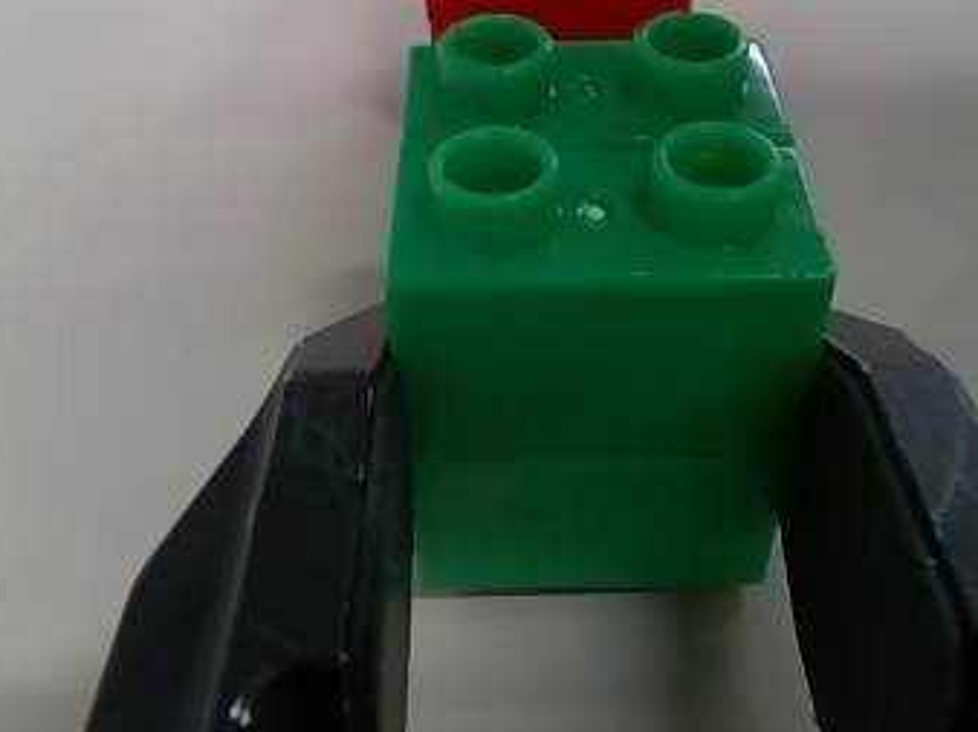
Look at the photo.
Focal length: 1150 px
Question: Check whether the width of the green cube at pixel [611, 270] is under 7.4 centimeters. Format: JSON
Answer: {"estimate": true}

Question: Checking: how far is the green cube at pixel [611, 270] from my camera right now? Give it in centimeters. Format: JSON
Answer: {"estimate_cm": 8.0}

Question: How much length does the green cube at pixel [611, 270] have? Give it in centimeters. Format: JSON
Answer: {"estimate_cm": 4.7}

